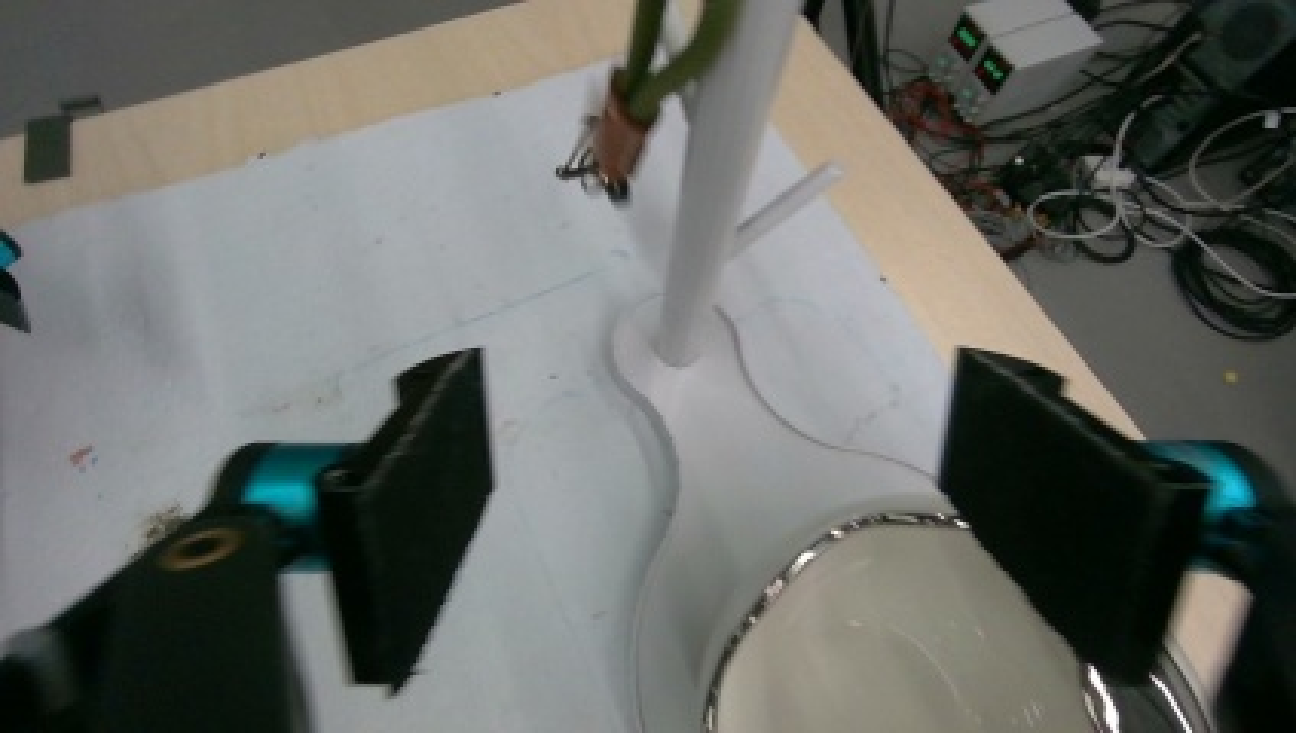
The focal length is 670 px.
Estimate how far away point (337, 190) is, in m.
0.336
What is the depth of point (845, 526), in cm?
18.8
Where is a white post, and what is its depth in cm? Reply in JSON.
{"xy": [741, 83], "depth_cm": 15.7}
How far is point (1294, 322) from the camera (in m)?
1.102
